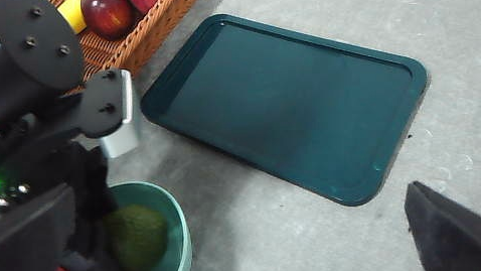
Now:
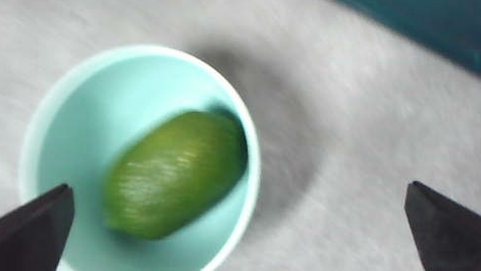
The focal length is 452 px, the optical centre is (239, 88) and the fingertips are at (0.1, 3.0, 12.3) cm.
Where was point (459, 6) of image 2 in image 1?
[323, 162]
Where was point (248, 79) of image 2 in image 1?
[198, 220]
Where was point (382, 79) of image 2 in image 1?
[283, 211]
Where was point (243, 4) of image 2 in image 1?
[195, 174]
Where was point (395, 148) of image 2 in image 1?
[294, 255]
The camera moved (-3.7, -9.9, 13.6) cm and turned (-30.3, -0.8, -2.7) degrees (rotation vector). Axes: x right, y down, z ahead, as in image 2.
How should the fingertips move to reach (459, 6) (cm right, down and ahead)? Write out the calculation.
Same point in image 1: (323, 162)
Lens distortion: small
Without the rotation = (323, 162) rotated by (30.3, 0.8, 2.7) degrees = (337, -81)
Disparity in x = 337 - 459 = -122 px
Pixels from centre = 337 - 239 = 98 px
Depth = (focal length * move right - pixels from centre * move ahead) / disparity = (452 * (-3.7) - 98 * 13.6) / (-122) = (-1672.4 - 1332.8) / (-122) = -3005.2 / (-122) = 24.6 cm
Right of the camera = (x - centre x) * depth / focal length = (459 - 239) * 24.6 / 452 = 12.0 cm
Down from the camera = (y - centre y) * depth / focal length = (6 - 88) * 24.6 / 452 = -4.5 cm
Offset = (right, down, depth) - fingertips = (12.0, -4.5, 24.6) - (0.1, 3.0, 12.3) = (11.9, -7.5, 12.3) cm
Between the fingers? no
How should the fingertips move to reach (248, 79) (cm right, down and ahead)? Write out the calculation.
Same point in image 1: (198, 220)
Lens distortion: small
Without the rotation = (198, 220) rotated by (30.3, 0.8, 2.7) degrees = (204, -27)
Disparity in y = -27 - 79 = -106 px
Pixels from centre = -27 - 88 = -115 px
Depth = (focal length * move down - pixels from centre * move ahead) / disparity = (452 * (-9.9) - (-115) * 13.6) / (-106) = (-4474.8 - (-1564)) / (-106) = -2910.8 / (-106) = 27.5 cm
Right of the camera = (x - centre x) * depth / focal length = (248 - 239) * 27.5 / 452 = 0.5 cm
Down from the camera = (y - centre y) * depth / focal length = (79 - 88) * 27.5 / 452 = -0.5 cm
Offset = (right, down, depth) - fingertips = (0.5, -0.5, 27.5) - (0.1, 3.0, 12.3) = (0.4, -3.5, 15.2) cm
Between the fingers? no
